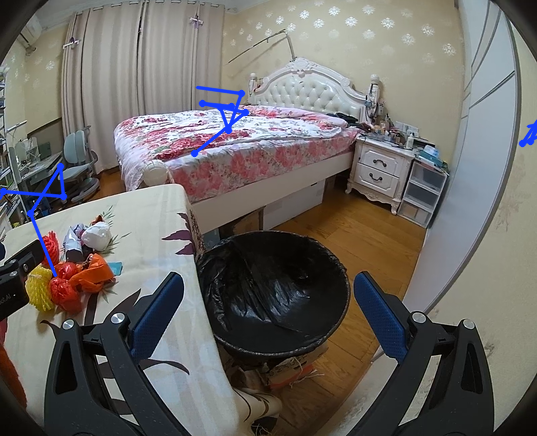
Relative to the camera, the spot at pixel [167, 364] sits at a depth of 15 centimeters.
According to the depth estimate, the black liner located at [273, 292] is 43 centimeters from the camera.
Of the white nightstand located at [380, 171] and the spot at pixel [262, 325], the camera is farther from the white nightstand located at [380, 171].
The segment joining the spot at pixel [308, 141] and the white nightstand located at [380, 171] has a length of 80 centimeters.
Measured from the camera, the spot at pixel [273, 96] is 243 centimeters away.
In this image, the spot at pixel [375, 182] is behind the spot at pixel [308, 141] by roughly 44 centimeters.
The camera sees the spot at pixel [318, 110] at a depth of 205 centimeters.
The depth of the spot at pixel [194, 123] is 122 centimeters.
